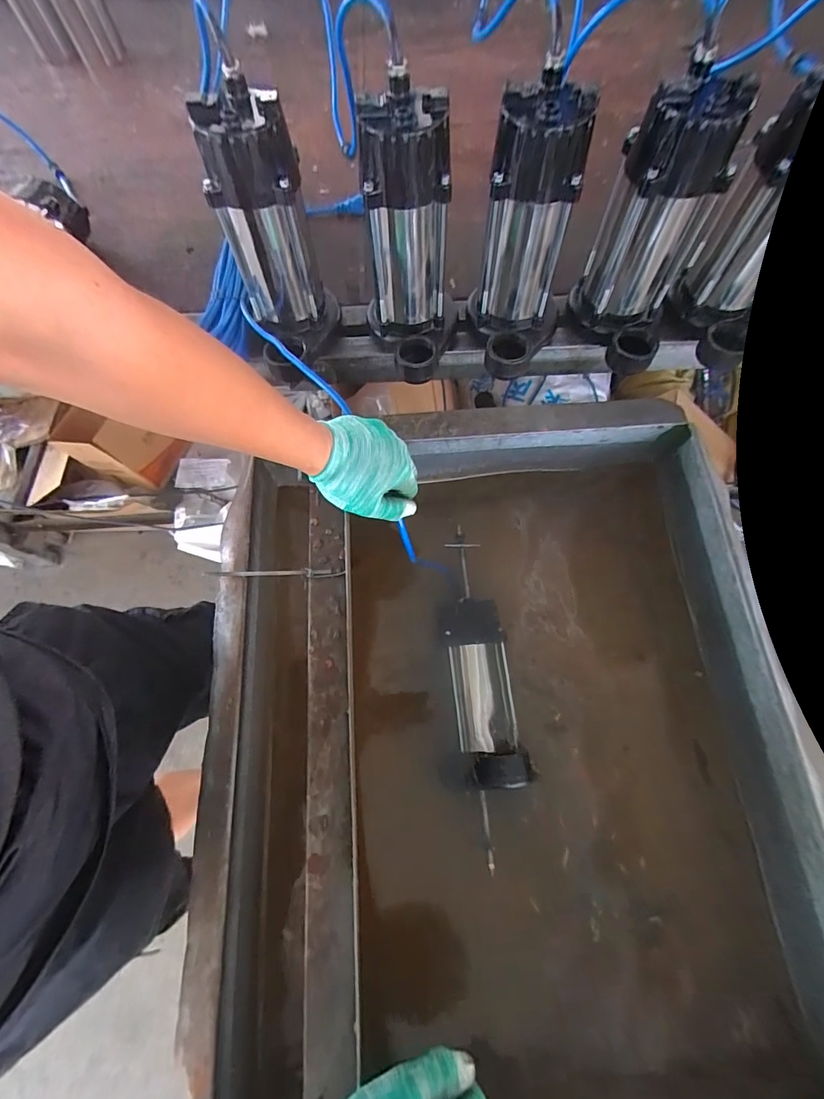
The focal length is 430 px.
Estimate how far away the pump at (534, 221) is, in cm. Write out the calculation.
Edge pixels: (558, 64), (499, 377)
True span ~ 36.0 cm
Apparent span = sqrt((558 - 499)**2 + (377 - 64)**2) = 319 px
Depth = focal length * true span / apparent span = 430 * 36.0 / 319 = 48.5 cm
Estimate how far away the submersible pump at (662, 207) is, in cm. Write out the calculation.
Edge pixels: (744, 74), (612, 372)
True span ~ 36.6 cm
Apparent span = sqrt((744 - 612)**2 + (372 - 74)**2) = 326 px
Depth = focal length * true span / apparent span = 430 * 36.6 / 326 = 48.3 cm
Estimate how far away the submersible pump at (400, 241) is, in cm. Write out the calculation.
Edge pixels: (402, 58), (412, 383)
True span ~ 36.8 cm
Apparent span = sqrt((412 - 402)**2 + (383 - 58)**2) = 325 px
Depth = focal length * true span / apparent span = 430 * 36.8 / 325 = 48.7 cm
